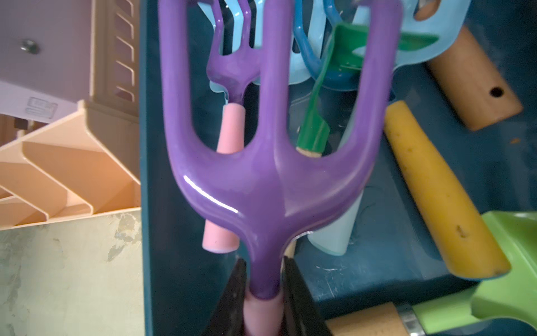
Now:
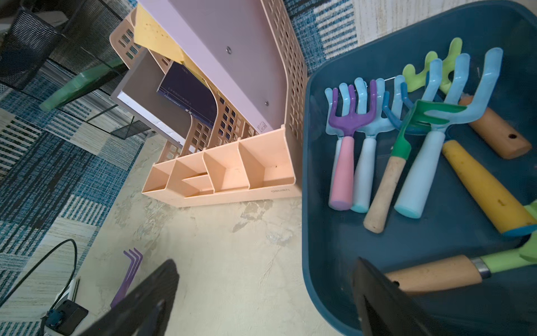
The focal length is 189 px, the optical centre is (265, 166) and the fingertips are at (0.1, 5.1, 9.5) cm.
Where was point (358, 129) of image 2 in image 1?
[254, 80]
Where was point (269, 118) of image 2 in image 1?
[54, 82]
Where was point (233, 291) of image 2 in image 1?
out of view
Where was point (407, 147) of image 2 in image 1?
[321, 129]
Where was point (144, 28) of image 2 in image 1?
out of view
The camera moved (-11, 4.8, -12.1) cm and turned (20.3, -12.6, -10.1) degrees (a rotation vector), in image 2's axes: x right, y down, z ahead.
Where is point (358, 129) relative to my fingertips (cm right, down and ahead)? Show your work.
Same point in image 1: (254, 80)
Lens distortion: small
Corrected for the turn = (254, 80) rotated by (-20.3, 12.6, 10.1) degrees = (304, 154)
Disparity in x = 304 − 358 = -54 px
Pixels from centre = 304 − 265 = 39 px
Depth = (focal length × move right − pixels from centre × move ahead) ÷ disparity = (189 × (-11) − 39 × (-12.1)) ÷ (-54) = (-2079 − (-471.9)) ÷ (-54) = -1607.1 ÷ (-54) = 29.8 cm
Right of the camera ≈ 14.7 cm
Down from the camera ≈ -5.5 cm
From the fingertips = (right, down, depth) − fingertips = (14.7, -5.5, 29.8) − (0.1, 5.1, 9.5) = (14.6, -10.6, 20.3) cm
Between the fingers? no
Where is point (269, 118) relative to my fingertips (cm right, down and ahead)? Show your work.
Same point in image 1: (54, 82)
Lens distortion: small
Corrected for the turn = (54, 82) rotated by (-20.3, 12.6, 10.1) degrees = (152, 138)
Disparity in x = 152 − 269 = -117 px
Pixels from centre = 152 − 265 = -113 px
Depth = (focal length × move right − pixels from centre × move ahead) ÷ disparity = (189 × (-11) − (-113) × (-12.1)) ÷ (-117) = (-2079 − 1367.3) ÷ (-117) = -3446.3 ÷ (-117) = 29.5 cm
Right of the camera ≈ 0.7 cm
Down from the camera ≈ -7.1 cm
From the fingertips = (right, down, depth) − fingertips = (0.7, -7.1, 29.5) − (0.1, 5.1, 9.5) = (0.6, -12.2, 20.0) cm
Between the fingers? no
